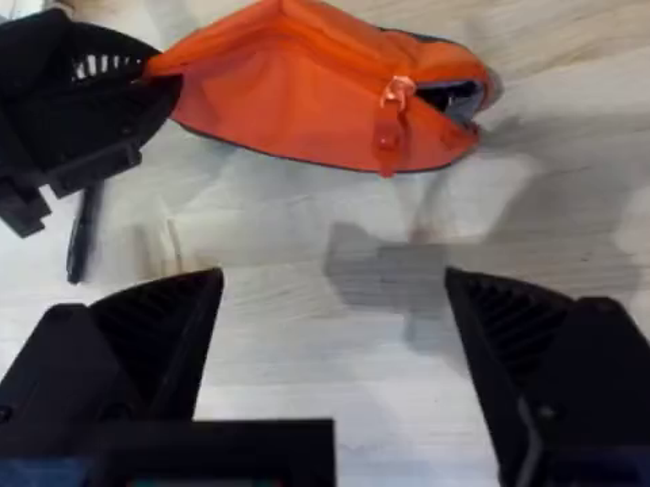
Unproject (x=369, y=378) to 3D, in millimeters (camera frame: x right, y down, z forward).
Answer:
(31, 95, 348)

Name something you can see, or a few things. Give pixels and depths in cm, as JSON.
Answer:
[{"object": "bag", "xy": [293, 75], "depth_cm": 27.1}]

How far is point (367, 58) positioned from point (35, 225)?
195 millimetres

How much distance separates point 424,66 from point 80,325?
0.19m

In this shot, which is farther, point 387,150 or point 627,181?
point 627,181

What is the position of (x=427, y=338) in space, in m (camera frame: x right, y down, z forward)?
(0.068, 0.064, 0.332)

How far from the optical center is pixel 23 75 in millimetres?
253

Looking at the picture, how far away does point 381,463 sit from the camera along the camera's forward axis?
0.35 metres

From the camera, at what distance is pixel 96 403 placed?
0.361ft

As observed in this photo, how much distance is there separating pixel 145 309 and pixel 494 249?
8.96 inches

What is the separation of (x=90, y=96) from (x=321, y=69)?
12.6 cm

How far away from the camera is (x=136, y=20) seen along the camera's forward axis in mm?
398

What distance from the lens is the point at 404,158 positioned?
0.854ft

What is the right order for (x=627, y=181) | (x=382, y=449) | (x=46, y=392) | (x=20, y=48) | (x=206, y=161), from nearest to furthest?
(x=46, y=392) < (x=20, y=48) < (x=627, y=181) < (x=382, y=449) < (x=206, y=161)

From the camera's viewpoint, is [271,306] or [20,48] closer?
[20,48]

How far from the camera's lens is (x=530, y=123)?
300 mm

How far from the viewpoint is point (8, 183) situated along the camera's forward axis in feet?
0.76

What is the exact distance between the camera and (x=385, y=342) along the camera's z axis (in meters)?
0.34
